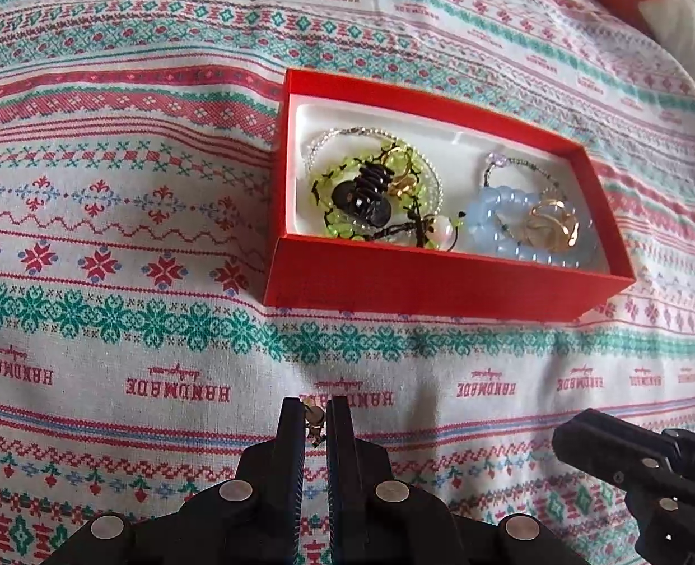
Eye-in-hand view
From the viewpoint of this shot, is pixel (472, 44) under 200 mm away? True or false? False
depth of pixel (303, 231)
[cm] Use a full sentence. The range from the camera to pixel (303, 231) is 15.4 cm.
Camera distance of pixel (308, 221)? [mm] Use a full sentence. The distance from the camera to pixel (308, 221) is 157 mm.
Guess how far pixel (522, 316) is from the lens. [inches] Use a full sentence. The estimated depth of pixel (522, 316) from the camera is 7.9 in.
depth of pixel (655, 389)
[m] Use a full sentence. The distance between the lens and pixel (655, 389) is 0.220 m.
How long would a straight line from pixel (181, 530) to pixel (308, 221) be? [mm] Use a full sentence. The 3D distance between pixel (181, 530) and pixel (308, 221) comes to 119 mm.
